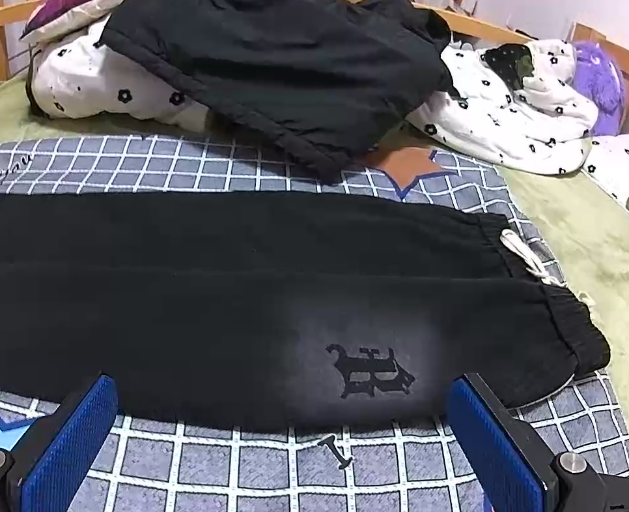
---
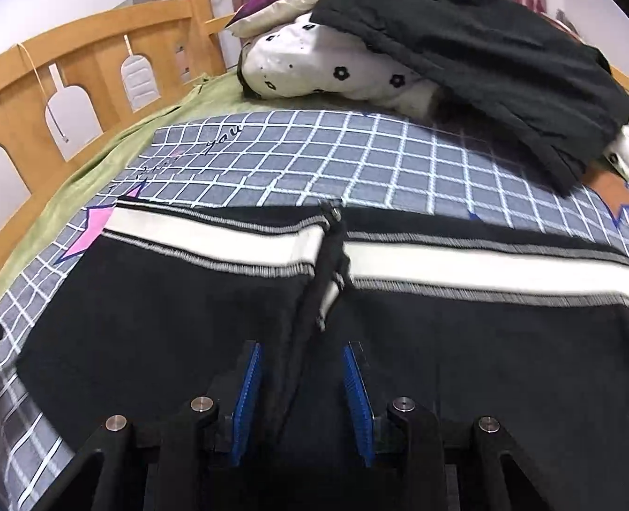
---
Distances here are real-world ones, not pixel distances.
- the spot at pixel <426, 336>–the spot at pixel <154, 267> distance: 216 mm.
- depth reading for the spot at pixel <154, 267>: 218 mm.
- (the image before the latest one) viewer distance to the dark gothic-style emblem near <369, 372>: 313 mm.
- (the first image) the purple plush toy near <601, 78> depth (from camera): 976 mm.
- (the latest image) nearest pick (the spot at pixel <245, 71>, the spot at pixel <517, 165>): The spot at pixel <517, 165>.
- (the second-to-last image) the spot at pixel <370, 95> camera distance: 559 mm.
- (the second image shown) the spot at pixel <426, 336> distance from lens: 163 mm.
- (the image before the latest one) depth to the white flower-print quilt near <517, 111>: 912 mm.
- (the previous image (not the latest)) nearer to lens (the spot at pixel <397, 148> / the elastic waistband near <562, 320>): The elastic waistband near <562, 320>.
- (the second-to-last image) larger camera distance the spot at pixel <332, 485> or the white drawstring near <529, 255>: The white drawstring near <529, 255>.
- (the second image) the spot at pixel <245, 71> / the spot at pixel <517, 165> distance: 545 mm.
